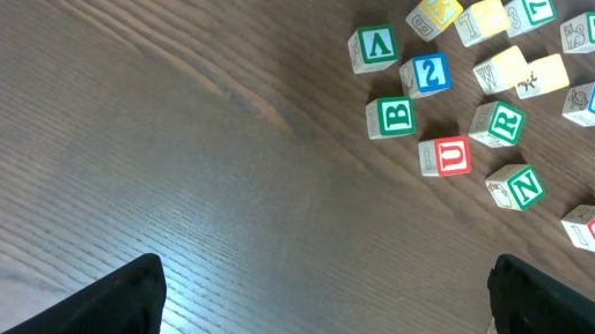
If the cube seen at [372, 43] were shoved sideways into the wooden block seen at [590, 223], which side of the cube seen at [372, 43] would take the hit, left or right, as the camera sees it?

right

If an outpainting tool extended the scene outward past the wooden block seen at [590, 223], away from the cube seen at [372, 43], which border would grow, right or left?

right

